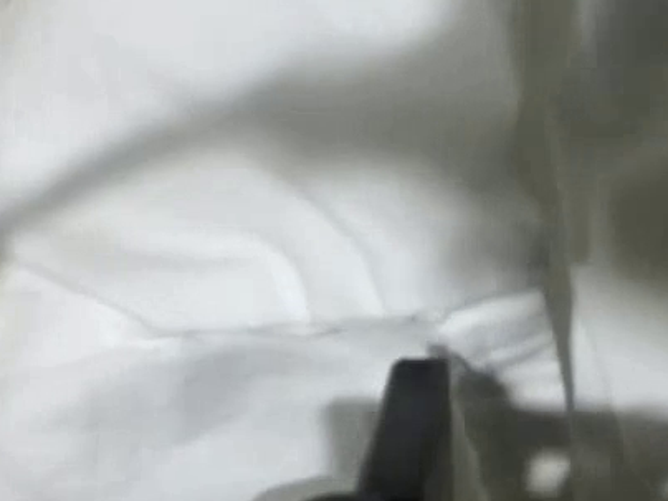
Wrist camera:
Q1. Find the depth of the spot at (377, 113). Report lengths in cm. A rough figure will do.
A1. 17cm

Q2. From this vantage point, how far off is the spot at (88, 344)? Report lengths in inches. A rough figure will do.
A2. 7in

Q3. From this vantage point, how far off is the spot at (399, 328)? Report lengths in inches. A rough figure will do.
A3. 7in

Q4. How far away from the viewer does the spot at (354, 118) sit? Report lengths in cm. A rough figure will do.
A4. 17cm

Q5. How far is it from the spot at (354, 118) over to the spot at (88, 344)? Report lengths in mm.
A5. 54mm

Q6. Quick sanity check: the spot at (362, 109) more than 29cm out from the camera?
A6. no

